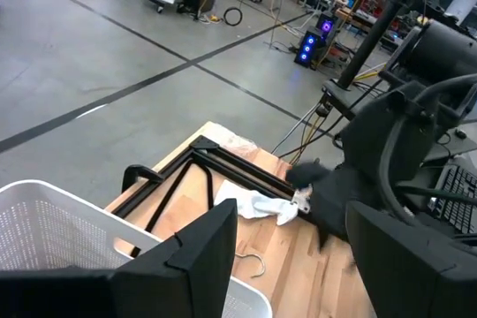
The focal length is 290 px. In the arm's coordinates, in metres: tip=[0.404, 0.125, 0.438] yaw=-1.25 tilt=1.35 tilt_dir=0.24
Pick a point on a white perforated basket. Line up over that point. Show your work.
White perforated basket: at (47, 230)
Going straight down, the gripper lands: below the picture
Offset right in the picture ≈ -0.223 m
Offset up in the picture ≈ 0.195 m
Picture right, in the arm's axes = (cos(yaw), sin(yaw)) = (cos(-1.25), sin(-1.25)) = (0.315, -0.949)
Picture up, in the arm's axes = (-sin(yaw), cos(yaw)) = (0.949, 0.315)
Move = offset right × picture right + offset up × picture up = -0.223 × (0.315, -0.949) + 0.195 × (0.949, 0.315) = (0.115, 0.273) m
Goal = tip + move = (0.404, 0.125) + (0.115, 0.273) = (0.519, 0.398) m
Distance to move = √(0.115² + 0.273²) = 0.296 m
Already lined up (within 0.02 m)? 0.296 ≥ 0.02, so no
